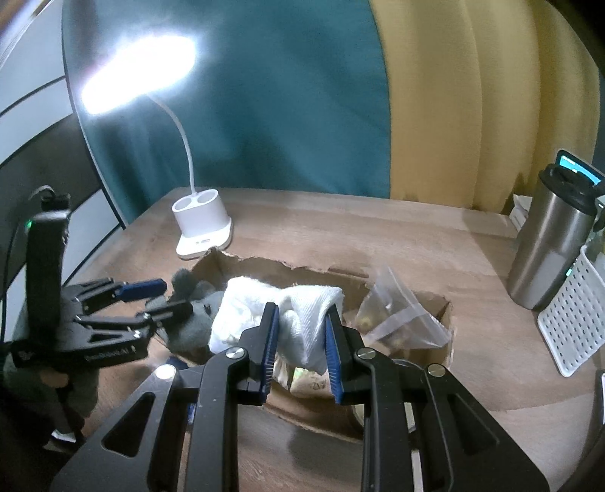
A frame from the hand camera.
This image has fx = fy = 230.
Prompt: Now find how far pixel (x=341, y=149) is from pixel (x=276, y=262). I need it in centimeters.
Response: Around 26.0 cm, point to point.

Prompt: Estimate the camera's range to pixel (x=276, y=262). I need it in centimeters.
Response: Roughly 22.2 cm from the viewpoint.

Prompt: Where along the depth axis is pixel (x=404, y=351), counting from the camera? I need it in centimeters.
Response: It's 14.3 cm away.

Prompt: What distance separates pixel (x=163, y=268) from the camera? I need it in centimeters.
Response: Roughly 35.4 cm.

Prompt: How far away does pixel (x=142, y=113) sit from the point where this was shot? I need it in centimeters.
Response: The camera is 43.6 cm from pixel (x=142, y=113).

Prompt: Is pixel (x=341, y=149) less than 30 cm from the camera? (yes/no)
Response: No.

